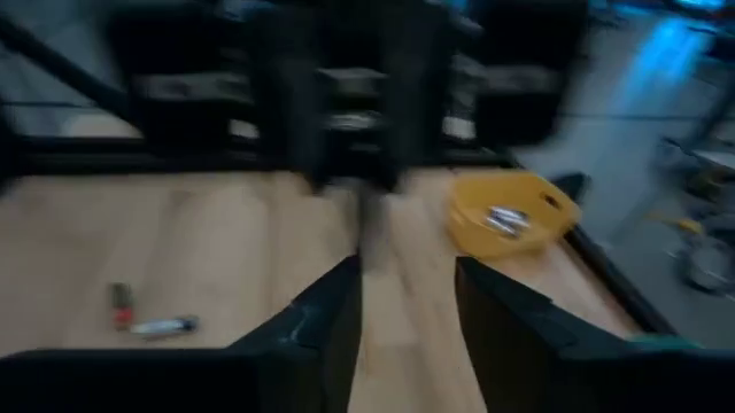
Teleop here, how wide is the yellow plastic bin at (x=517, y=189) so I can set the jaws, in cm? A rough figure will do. 17 centimetres
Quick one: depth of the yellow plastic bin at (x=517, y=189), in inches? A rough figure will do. 21 inches
